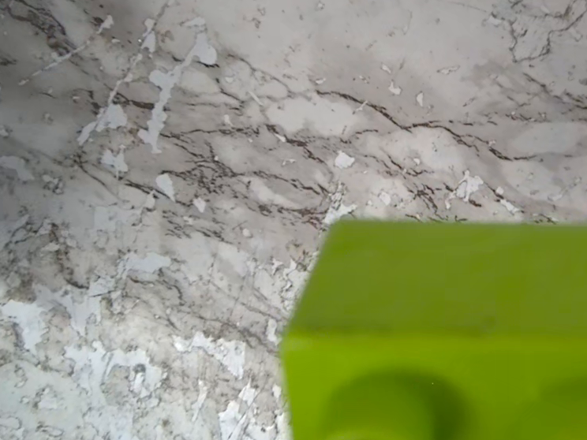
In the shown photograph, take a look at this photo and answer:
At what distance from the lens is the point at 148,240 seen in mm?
221

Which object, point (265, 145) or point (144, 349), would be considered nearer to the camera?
point (265, 145)

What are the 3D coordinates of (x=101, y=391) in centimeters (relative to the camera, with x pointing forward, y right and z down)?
(23.3, -6.6, 5.8)

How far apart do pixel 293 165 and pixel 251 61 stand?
0.04 meters

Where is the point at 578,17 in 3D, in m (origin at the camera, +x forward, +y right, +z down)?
(0.173, 0.105, -0.070)

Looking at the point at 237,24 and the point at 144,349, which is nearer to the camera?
the point at 237,24

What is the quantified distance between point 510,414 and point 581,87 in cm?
16.2

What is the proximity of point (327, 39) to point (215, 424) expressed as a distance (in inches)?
5.58

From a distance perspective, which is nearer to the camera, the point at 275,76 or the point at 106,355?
the point at 275,76

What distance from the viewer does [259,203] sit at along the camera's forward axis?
21.0cm

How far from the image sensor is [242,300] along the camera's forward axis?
216 millimetres

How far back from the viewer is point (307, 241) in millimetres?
208

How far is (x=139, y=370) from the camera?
229 mm

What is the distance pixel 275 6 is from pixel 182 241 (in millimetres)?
88

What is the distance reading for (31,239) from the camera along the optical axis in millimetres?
230

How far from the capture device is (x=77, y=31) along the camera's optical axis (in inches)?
8.46

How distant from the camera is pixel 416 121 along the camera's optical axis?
0.19 meters

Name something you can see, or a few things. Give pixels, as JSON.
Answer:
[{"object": "square lime green studded brick", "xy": [475, 415]}]
